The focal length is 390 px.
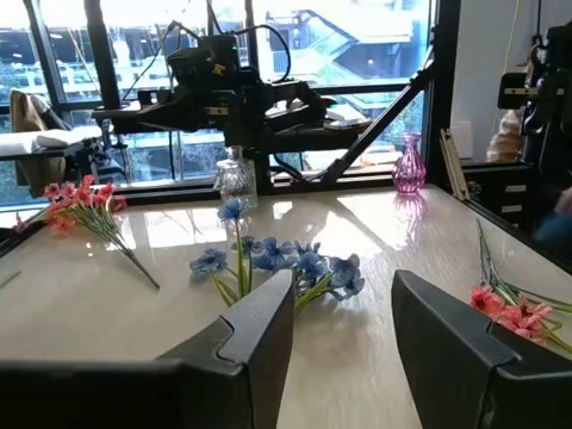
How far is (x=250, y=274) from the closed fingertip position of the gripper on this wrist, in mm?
324

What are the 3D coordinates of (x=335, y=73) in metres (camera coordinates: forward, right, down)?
(3.324, 0.431, -1.220)

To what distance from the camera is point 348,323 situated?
375mm

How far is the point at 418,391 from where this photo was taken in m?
0.085

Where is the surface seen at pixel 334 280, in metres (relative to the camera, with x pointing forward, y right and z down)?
(0.396, 0.050, 0.068)

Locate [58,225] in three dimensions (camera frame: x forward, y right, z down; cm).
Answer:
(64.0, -36.2, 1.8)

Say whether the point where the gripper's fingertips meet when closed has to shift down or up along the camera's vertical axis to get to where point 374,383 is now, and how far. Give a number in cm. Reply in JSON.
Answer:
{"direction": "down", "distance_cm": 11.4}

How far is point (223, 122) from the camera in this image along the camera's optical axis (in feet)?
2.007

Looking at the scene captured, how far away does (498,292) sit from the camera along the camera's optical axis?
380 mm

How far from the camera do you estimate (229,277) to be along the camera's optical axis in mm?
472

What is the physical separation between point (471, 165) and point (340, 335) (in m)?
0.608

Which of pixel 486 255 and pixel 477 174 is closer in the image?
pixel 486 255

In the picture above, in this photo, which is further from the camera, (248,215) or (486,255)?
(248,215)

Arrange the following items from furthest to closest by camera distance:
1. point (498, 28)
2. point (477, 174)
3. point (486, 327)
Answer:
point (498, 28)
point (477, 174)
point (486, 327)

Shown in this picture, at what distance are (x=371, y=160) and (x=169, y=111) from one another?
0.419m

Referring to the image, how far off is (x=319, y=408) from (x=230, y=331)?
252 millimetres

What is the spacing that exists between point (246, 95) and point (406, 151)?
316 mm

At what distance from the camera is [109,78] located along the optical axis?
1068 mm

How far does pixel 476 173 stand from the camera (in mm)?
785

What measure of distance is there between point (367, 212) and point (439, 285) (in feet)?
0.772

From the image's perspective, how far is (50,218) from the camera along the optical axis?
0.671m

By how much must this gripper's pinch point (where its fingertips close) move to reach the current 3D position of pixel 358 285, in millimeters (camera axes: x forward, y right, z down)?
(291, 59, 54)

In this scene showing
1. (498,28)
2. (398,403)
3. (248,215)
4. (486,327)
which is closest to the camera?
(486,327)

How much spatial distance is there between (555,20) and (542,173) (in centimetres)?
317.8

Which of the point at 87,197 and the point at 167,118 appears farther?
the point at 87,197

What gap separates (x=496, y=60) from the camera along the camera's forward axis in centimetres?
312.3

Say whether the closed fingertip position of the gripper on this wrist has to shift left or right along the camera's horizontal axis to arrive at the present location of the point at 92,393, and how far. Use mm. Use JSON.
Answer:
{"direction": "left", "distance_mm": 35}
